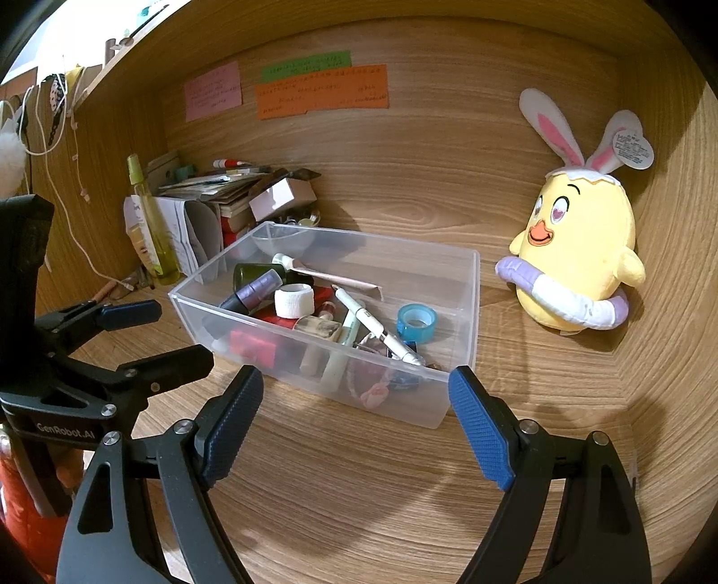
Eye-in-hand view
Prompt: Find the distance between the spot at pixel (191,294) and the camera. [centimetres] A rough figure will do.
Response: 24 cm

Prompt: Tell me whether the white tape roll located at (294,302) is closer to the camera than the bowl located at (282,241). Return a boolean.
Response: true

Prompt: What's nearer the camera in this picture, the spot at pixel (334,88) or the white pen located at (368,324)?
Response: the white pen located at (368,324)

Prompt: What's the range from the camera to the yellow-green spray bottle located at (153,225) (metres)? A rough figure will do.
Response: 0.33 m

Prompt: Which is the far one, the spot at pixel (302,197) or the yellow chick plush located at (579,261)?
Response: the spot at pixel (302,197)

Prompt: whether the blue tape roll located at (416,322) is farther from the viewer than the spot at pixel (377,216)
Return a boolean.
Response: false

